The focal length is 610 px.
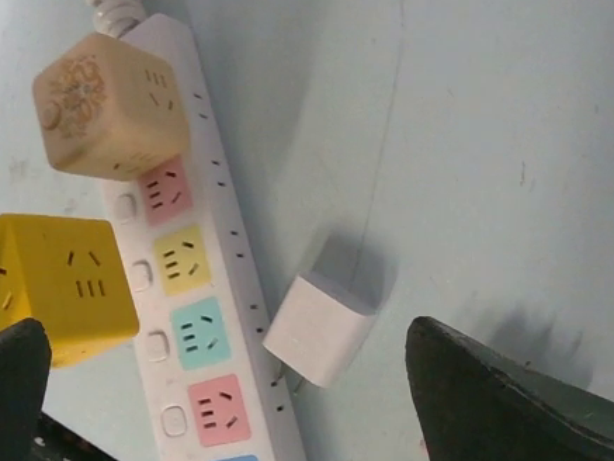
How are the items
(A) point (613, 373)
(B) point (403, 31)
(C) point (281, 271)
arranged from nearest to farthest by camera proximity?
(A) point (613, 373)
(B) point (403, 31)
(C) point (281, 271)

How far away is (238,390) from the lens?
0.309 m

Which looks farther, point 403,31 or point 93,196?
point 93,196

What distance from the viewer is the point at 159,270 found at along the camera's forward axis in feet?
1.101

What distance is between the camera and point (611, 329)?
266mm

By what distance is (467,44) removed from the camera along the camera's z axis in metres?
0.299

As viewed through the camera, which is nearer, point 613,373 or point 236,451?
point 613,373

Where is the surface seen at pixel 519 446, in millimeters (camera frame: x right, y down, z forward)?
(31, 32, 93)

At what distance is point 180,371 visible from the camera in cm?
32.5

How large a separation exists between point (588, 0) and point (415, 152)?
0.309 ft

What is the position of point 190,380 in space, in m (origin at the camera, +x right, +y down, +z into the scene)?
(-0.064, 0.082, 0.323)

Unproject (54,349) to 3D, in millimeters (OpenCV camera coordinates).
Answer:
(-102, 48, 231)

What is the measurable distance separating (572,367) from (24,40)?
1.387ft

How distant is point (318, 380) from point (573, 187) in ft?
0.467

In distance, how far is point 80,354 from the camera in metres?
0.253

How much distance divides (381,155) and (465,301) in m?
0.083

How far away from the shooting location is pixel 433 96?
0.999ft

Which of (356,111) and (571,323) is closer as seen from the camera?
(571,323)

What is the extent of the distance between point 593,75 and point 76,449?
0.379 m

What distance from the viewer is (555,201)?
0.279 m

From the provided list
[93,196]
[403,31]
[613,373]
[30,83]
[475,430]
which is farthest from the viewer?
[30,83]

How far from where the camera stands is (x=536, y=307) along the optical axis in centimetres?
27.9

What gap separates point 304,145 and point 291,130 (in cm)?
1.2
